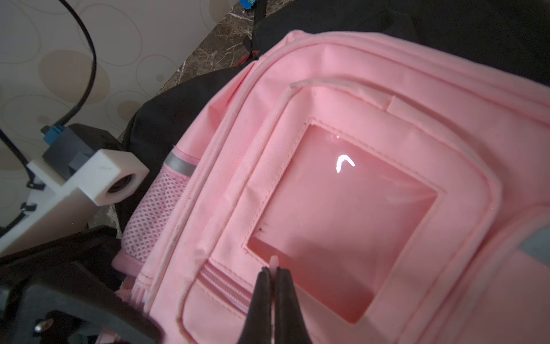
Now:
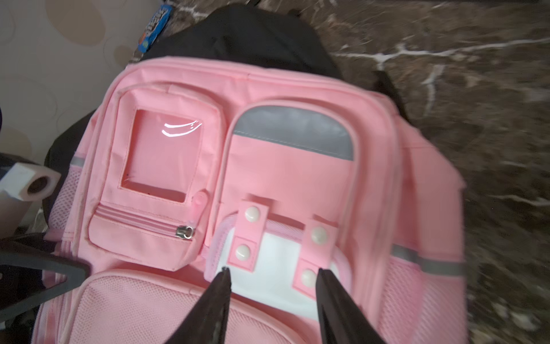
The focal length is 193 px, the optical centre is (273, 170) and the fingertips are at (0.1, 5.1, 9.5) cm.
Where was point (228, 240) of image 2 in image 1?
out of view
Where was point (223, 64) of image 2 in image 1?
[499, 77]
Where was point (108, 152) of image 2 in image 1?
[242, 183]
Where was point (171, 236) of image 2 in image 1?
out of view
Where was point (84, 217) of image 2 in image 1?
[171, 264]
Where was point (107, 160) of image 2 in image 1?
[236, 195]
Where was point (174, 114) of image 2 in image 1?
[381, 156]
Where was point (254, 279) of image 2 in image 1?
out of view
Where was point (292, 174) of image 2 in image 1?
out of view
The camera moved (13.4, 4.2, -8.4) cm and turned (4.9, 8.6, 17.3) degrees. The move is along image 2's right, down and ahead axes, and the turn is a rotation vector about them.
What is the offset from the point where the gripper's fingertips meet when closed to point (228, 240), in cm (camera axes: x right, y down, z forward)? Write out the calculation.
In image 1: out of view, so can't triangulate
Depth ≈ 16.8 cm
Right of the camera ≈ -3.9 cm
Down from the camera ≈ 5.7 cm
Offset = (right, down, depth) − fingertips = (-3.9, 5.7, 16.8) − (0.1, 5.1, 9.5) = (-4.0, 0.6, 7.3) cm
Is that point where the fingertips would close? no
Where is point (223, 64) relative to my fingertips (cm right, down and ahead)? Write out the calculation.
In image 1: (499, 77)
Lens distortion: small
Corrected for the turn = (499, 77) rotated by (-4.9, -8.6, -17.3) degrees = (405, 59)
Parallax in x = 405 − 223 = 182 px
Pixels from centre = 405 − 273 = 132 px
Depth = (focal length × move right − pixels from centre × move ahead) ÷ parallax = (193 × 13.4 − 132 × (-8.4)) ÷ 182 = (2586.2 − (-1108.8)) ÷ 182 = 3695 ÷ 182 = 20.3 cm
Right of the camera ≈ -5.3 cm
Down from the camera ≈ -10.4 cm
Offset = (right, down, depth) − fingertips = (-5.3, -10.4, 20.3) − (0.1, 5.1, 9.5) = (-5.4, -15.5, 10.8) cm
Is that point where the fingertips would close? no
